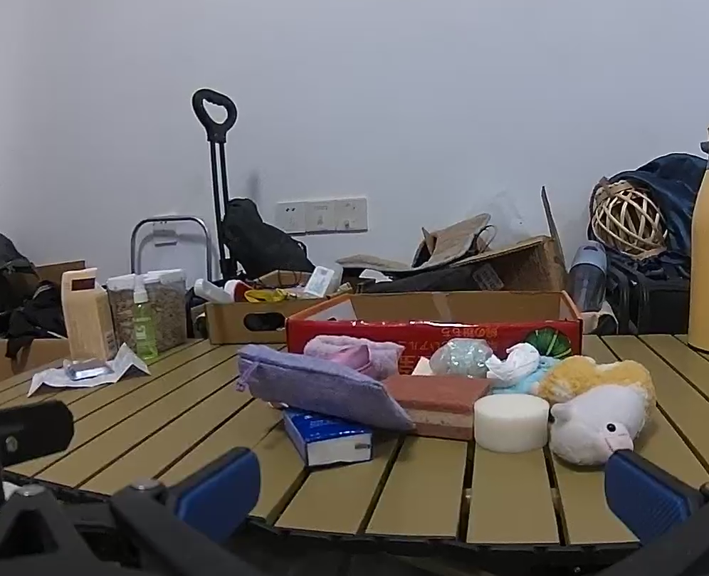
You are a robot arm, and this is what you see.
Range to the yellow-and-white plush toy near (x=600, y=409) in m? 0.337 m.
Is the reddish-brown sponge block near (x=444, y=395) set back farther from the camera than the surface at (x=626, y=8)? No.
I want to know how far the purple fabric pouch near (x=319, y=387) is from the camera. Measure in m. 0.391 m.
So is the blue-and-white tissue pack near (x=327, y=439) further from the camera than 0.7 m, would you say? No.
